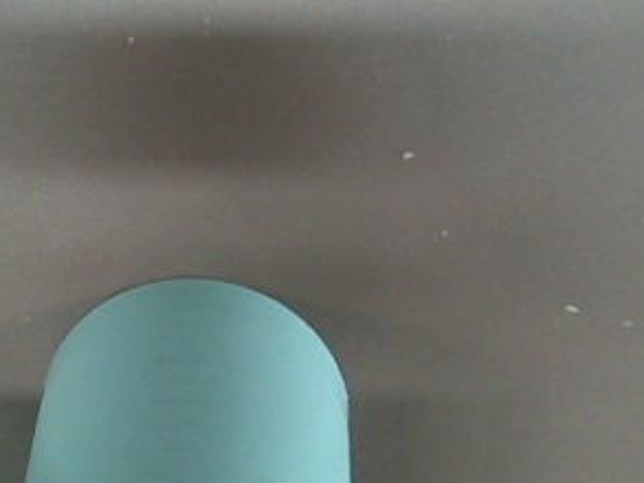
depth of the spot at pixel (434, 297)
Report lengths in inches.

Looking through the camera, the spot at pixel (434, 297) is about 7.9 in away.

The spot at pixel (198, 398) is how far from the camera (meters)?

From the lens, the spot at pixel (198, 398) is about 0.156 m away.

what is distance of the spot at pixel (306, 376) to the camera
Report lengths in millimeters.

The z-distance from the camera to the spot at pixel (306, 376) is 183 mm.

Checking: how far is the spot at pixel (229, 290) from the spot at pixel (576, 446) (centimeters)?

The spot at pixel (229, 290) and the spot at pixel (576, 446) are 9.7 cm apart.

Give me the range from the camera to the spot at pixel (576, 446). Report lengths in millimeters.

The range from the camera to the spot at pixel (576, 446) is 217 mm.

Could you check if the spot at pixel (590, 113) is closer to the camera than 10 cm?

Nope.

